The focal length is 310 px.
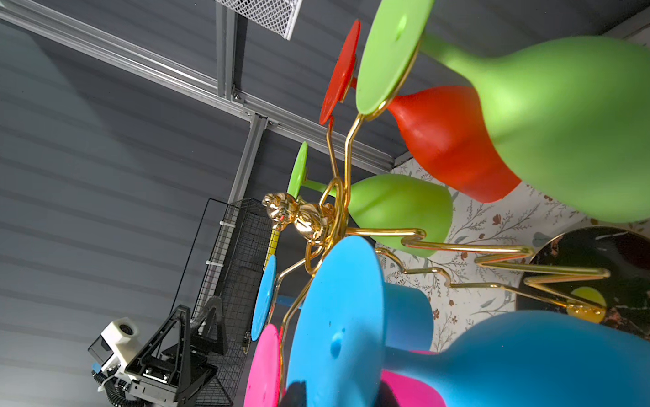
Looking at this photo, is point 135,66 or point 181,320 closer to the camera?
point 181,320

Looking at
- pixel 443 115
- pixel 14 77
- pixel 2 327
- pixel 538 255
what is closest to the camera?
pixel 443 115

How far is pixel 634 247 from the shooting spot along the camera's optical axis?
26.0 cm

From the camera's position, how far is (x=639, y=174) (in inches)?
6.64

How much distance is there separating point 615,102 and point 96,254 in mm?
825

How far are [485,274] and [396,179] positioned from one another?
20.7 cm

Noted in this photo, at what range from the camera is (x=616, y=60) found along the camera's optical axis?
159mm

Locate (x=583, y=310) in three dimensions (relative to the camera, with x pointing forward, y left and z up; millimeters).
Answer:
(280, -250, -97)

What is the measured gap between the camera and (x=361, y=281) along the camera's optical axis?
3.88 inches

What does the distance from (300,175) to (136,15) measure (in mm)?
553

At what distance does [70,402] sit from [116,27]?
71.8cm

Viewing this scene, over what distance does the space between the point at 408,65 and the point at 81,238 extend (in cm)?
75.8

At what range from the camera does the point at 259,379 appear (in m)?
0.195

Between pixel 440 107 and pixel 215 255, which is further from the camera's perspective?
pixel 215 255

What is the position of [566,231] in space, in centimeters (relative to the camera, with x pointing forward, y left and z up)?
(33.9, -27.8, -3.0)

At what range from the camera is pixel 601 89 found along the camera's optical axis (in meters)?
0.157

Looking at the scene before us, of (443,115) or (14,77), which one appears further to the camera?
(14,77)

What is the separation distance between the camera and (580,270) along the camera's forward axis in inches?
11.15

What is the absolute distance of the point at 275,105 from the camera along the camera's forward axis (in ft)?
2.634

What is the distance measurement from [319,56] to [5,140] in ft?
2.118

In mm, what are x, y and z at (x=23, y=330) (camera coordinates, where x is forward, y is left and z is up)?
(607, 582, -233)

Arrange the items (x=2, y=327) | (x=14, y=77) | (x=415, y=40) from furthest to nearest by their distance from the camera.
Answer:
1. (x=14, y=77)
2. (x=2, y=327)
3. (x=415, y=40)

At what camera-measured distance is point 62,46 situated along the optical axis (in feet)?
2.335
